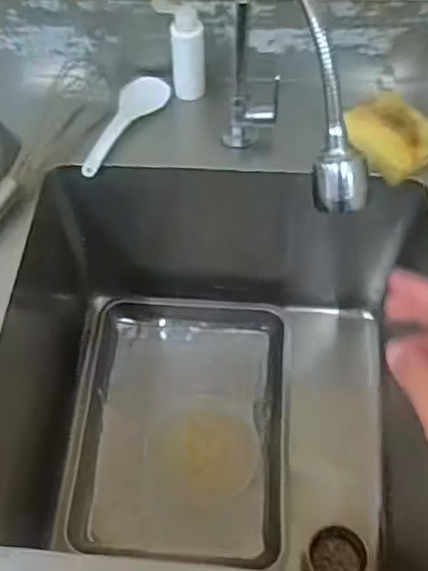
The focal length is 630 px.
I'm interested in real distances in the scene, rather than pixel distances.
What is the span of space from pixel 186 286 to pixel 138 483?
0.332 metres

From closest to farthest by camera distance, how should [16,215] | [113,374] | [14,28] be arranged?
[16,215] < [14,28] < [113,374]

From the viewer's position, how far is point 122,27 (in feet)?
2.639

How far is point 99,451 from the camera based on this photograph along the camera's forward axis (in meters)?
0.864

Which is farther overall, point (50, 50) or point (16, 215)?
point (50, 50)

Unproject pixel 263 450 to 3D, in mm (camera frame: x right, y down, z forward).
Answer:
(66, 223, 849)

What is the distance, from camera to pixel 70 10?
0.786m

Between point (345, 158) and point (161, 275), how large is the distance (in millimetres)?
504

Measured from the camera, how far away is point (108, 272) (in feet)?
3.260

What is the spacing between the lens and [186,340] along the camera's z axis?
3.149 ft

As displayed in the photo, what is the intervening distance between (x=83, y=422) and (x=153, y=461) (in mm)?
111

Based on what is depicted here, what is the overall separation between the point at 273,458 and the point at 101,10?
0.607 metres

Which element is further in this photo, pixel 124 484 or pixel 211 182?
pixel 211 182

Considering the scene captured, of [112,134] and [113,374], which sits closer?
[112,134]

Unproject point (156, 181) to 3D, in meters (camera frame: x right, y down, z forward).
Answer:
(-0.089, -0.160, 0.990)

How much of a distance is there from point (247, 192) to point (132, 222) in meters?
0.185

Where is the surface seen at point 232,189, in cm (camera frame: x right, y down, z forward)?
(2.8, -14.7, 99.8)

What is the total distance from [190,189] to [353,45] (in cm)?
31.6

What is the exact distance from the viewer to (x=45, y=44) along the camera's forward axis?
2.697 feet

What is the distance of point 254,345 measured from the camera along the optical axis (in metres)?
0.950

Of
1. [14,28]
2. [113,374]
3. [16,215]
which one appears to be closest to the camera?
[16,215]

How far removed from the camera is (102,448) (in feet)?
2.834

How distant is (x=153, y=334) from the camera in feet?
3.181
